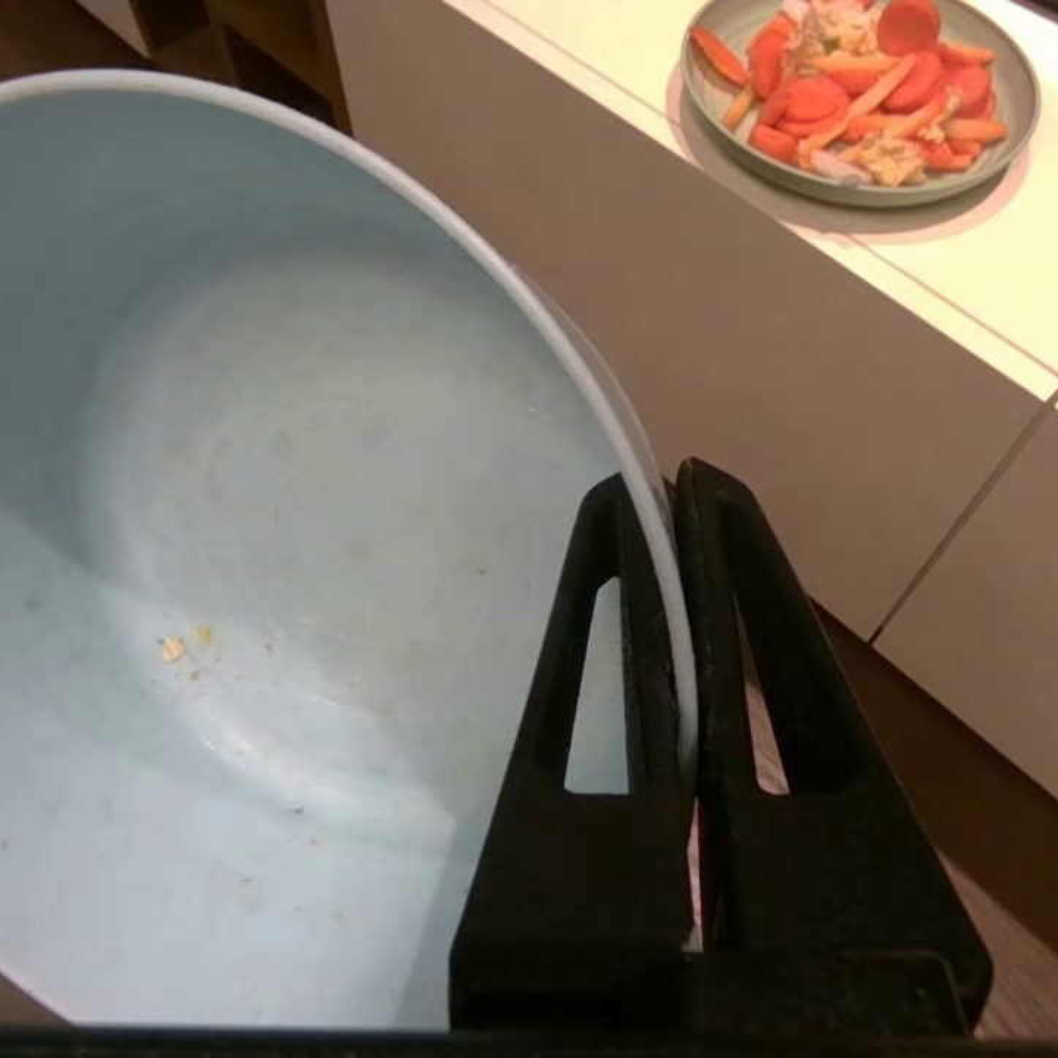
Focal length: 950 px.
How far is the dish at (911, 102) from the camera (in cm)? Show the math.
True span ≈ 18.9 cm
Edge pixels: (694, 102), (1038, 102)
Span in the image = 1038 - 694 = 344 px
Depth = focal length * true span / span in the image = 950 * 18.9 / 344 = 52.2 cm
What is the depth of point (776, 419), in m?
0.61
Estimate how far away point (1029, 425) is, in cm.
46.7
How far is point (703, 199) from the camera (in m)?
0.53
